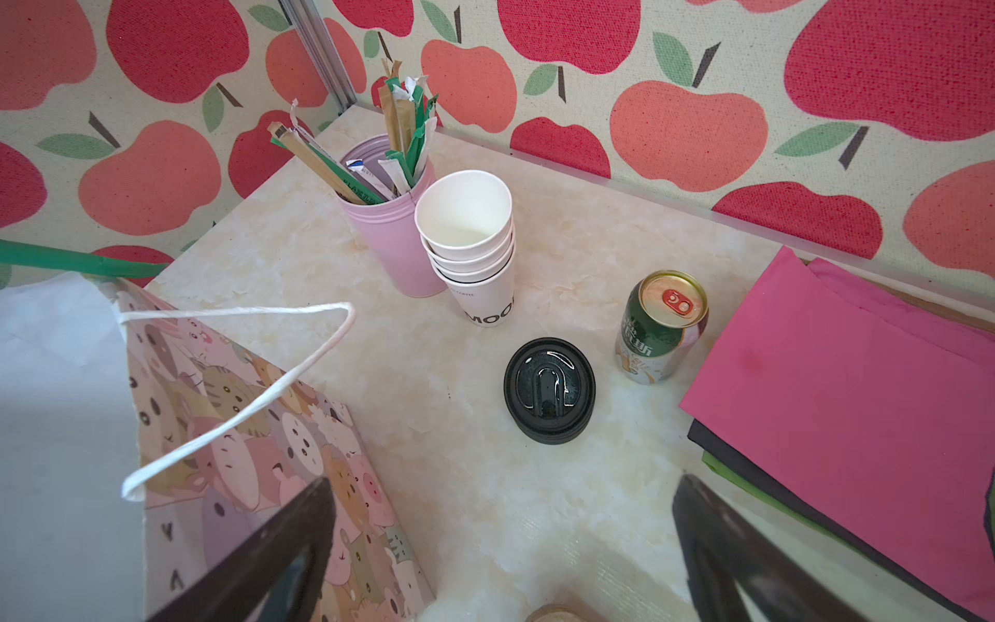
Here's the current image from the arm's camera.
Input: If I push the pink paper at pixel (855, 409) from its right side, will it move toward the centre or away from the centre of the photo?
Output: toward the centre
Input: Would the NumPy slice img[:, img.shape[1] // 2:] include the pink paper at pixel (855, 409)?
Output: yes
